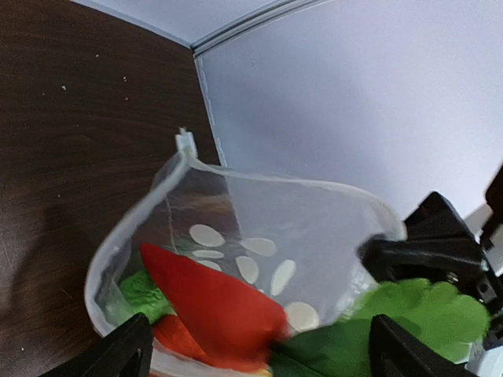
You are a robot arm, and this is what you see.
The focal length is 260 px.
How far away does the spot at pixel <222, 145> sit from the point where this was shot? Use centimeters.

59.6

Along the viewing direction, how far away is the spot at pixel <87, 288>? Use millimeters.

225

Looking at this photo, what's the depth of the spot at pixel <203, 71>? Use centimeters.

57.8

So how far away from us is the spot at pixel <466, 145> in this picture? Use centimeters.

41.4

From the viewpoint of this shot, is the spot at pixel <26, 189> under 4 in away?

No.

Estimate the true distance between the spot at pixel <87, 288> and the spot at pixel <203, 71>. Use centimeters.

53.4

